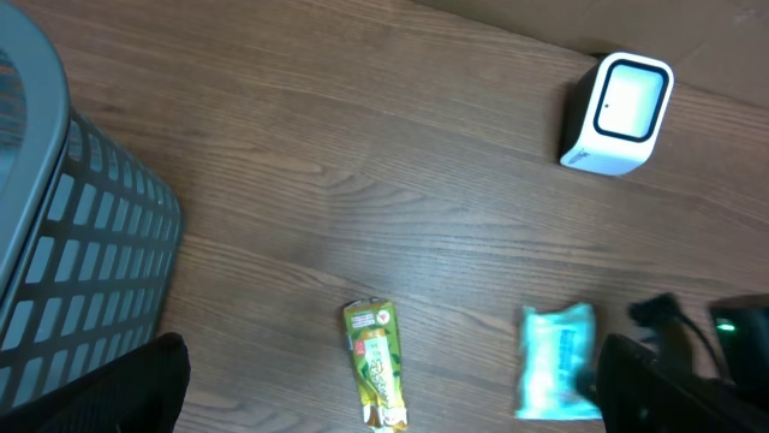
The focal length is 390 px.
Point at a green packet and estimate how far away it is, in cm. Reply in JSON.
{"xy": [369, 313], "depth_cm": 41.7}
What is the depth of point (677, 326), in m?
0.374
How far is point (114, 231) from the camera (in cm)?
28.5
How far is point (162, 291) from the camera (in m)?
0.416
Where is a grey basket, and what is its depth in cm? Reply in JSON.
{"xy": [89, 209], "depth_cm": 24.9}
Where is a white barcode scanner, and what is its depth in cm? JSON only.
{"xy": [620, 95], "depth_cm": 43.9}
